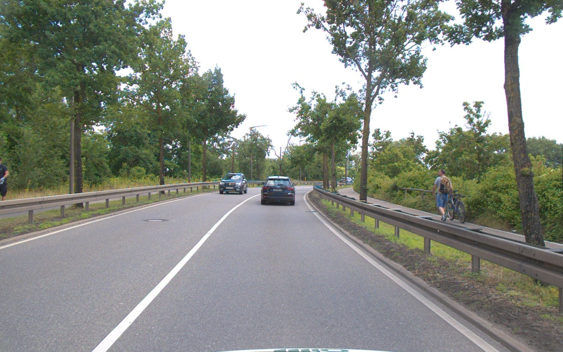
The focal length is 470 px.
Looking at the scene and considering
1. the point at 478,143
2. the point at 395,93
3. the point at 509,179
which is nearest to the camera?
the point at 509,179

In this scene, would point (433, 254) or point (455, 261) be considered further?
point (433, 254)

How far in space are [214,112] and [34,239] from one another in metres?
32.5

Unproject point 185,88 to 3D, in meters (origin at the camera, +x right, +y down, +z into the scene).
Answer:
(-6.81, -5.48, 32.08)

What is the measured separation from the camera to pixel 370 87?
17981 mm

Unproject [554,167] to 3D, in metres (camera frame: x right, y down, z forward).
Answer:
(7.33, -0.14, 12.91)

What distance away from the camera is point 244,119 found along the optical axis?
1688 inches

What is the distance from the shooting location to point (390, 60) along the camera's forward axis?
17.2 m

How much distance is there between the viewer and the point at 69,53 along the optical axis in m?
16.3

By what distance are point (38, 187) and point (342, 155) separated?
33238 millimetres

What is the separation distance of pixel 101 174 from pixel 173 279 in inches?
1654

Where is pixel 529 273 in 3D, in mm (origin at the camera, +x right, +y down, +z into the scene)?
(2538, 1001, 4948)

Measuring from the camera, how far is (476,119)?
23.4 meters

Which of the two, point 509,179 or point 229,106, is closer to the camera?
point 509,179

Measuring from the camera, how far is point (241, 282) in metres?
6.98

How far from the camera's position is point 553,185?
37.9 ft

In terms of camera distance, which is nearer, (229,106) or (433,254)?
(433,254)

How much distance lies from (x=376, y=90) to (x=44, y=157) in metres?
22.0

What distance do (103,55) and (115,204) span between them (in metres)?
7.68

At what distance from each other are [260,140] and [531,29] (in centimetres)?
5930

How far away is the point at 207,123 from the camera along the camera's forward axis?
40.5 m

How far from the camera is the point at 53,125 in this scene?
29.9m

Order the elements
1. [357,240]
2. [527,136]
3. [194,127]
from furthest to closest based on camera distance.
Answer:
[194,127]
[357,240]
[527,136]
